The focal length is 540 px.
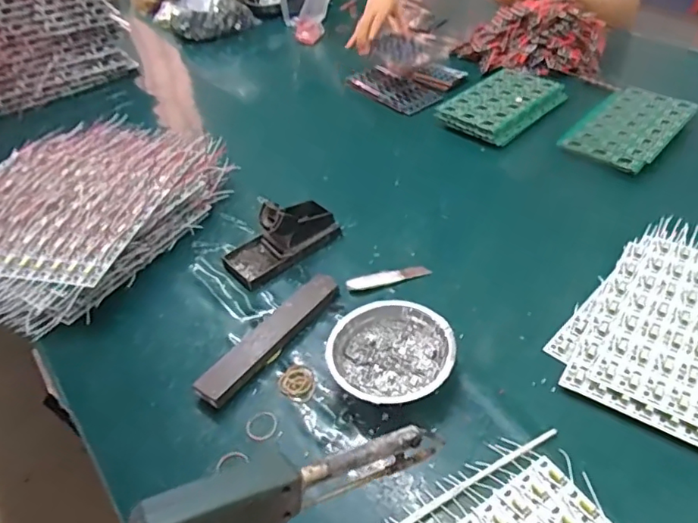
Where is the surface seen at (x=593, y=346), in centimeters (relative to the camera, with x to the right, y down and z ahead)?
(25.5, 8.9, 54.7)

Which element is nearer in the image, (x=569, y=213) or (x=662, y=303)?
(x=662, y=303)

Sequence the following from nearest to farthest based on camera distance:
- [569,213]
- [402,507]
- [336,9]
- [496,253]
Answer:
[402,507], [496,253], [569,213], [336,9]

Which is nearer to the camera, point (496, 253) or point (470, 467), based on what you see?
point (470, 467)

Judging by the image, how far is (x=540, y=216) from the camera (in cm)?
79.9

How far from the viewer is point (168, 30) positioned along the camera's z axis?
1.305 meters

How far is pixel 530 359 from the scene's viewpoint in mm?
563

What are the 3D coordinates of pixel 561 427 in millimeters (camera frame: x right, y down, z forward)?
(203, 158, 498)

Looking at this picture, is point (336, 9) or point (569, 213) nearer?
point (569, 213)

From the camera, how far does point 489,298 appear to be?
0.634 m

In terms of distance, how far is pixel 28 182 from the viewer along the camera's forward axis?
31.33 inches

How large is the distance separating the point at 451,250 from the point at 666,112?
447 mm

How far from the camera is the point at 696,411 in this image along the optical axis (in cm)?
47.5

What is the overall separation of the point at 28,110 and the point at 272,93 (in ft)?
1.828

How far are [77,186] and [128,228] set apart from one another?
0.127 m

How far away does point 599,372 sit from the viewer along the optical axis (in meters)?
0.519

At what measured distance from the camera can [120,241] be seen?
688 millimetres

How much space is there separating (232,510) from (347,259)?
1.517 feet

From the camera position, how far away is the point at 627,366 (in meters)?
0.515

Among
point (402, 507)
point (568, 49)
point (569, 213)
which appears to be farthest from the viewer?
point (568, 49)

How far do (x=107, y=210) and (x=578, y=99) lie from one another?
0.768 metres

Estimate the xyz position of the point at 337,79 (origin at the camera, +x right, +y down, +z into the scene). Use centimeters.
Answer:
(-2.4, -45.4, 138.1)

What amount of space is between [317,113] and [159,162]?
0.372 m
